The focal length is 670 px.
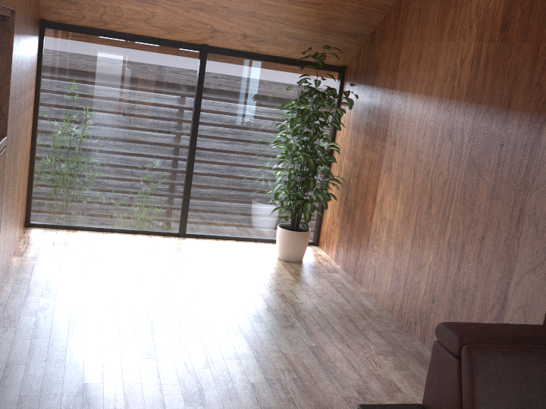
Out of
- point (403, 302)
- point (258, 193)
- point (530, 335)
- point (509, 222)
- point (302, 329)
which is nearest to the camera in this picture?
point (530, 335)

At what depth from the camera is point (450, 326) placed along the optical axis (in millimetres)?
2673

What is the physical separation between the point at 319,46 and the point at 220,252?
179 centimetres

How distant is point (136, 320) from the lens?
374 centimetres

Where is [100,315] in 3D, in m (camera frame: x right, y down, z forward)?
(-0.94, 0.61, 3.75)

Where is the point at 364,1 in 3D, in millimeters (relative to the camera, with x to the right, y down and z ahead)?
(646, -1434, 4701)

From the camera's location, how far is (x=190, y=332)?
3.68 m

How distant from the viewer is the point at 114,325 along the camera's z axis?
364 centimetres

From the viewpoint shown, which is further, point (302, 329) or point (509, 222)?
point (302, 329)

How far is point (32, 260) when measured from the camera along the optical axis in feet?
14.7

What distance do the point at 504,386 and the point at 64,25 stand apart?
398cm

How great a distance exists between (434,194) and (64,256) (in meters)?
2.51

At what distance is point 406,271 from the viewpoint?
4232 millimetres

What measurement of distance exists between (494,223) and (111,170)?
310 cm

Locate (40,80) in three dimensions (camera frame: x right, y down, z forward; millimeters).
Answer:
(-1704, -911, 5003)

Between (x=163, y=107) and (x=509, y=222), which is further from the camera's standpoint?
(x=163, y=107)

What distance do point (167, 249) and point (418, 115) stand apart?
84.8 inches

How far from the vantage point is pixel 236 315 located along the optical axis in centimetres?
401

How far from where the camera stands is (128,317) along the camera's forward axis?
3.77 m

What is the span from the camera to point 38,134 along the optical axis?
5.12 metres

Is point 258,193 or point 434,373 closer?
point 434,373

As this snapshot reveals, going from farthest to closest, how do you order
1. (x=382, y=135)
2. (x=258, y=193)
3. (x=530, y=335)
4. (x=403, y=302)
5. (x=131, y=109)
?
(x=258, y=193) → (x=131, y=109) → (x=382, y=135) → (x=403, y=302) → (x=530, y=335)

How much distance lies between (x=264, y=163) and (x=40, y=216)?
1.80 m
